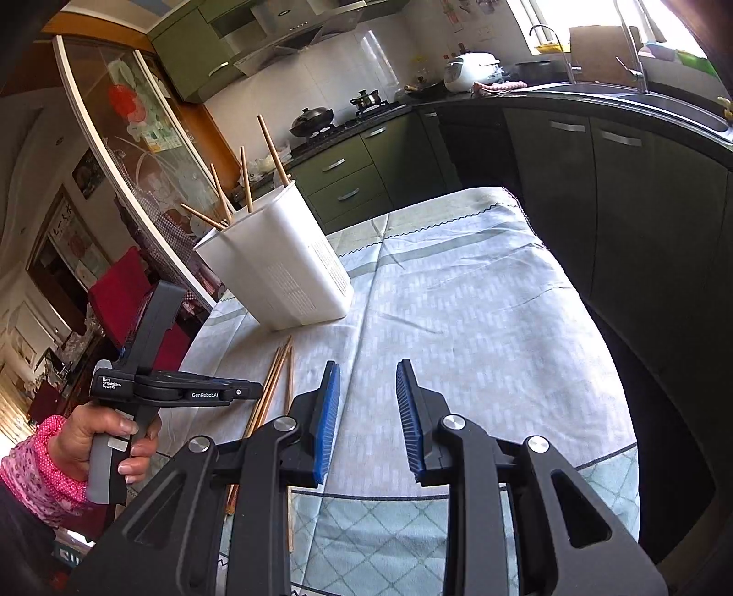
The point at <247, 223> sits 10 in from the camera.
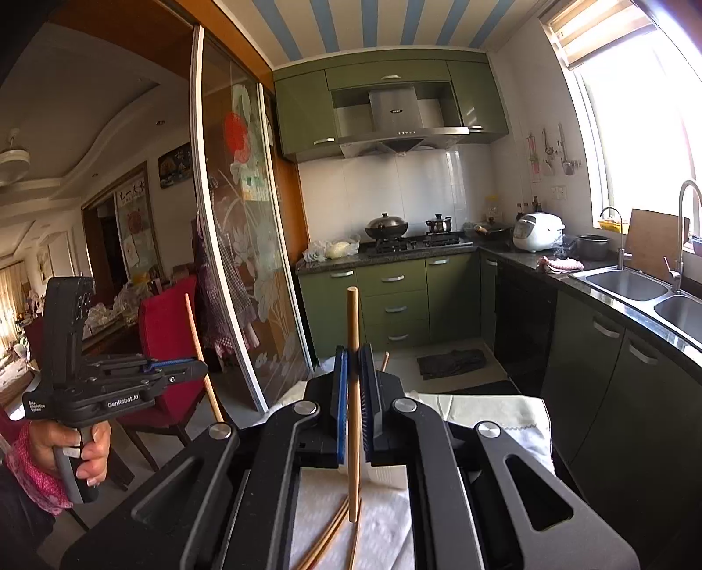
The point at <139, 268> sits 102 in from the camera.
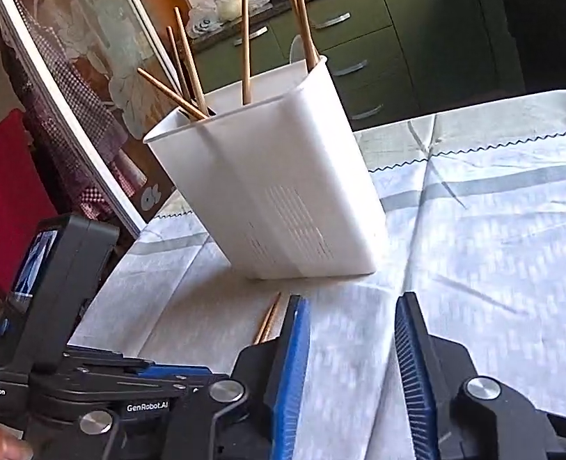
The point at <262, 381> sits 3 in from the camera.
